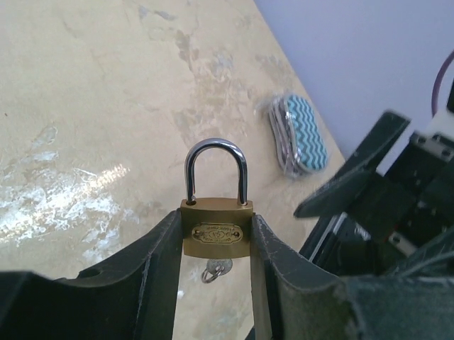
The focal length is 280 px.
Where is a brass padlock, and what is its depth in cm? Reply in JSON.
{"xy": [216, 223], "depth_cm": 14.0}
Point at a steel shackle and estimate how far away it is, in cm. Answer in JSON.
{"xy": [210, 143], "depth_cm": 13.0}
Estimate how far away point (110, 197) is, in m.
0.30
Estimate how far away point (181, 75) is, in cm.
41.8
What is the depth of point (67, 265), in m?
0.26
